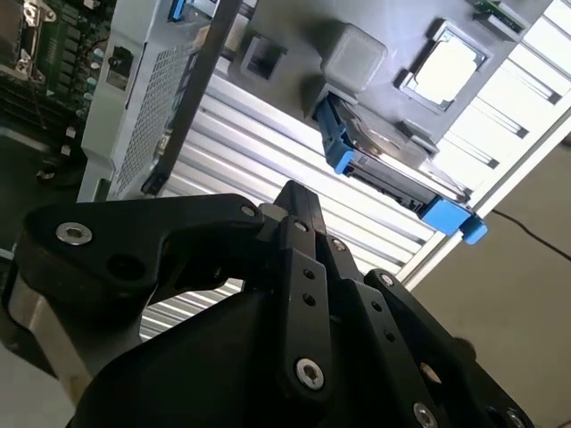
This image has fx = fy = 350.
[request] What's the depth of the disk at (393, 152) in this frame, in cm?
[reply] 23.2 centimeters
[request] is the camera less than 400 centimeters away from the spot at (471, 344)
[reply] Yes
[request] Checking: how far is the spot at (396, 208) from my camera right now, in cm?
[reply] 41.1 centimeters
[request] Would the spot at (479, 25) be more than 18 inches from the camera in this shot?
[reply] No
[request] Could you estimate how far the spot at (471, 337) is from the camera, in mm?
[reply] 1739 millimeters
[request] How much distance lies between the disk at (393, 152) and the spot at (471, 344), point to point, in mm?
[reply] 1901 millimeters
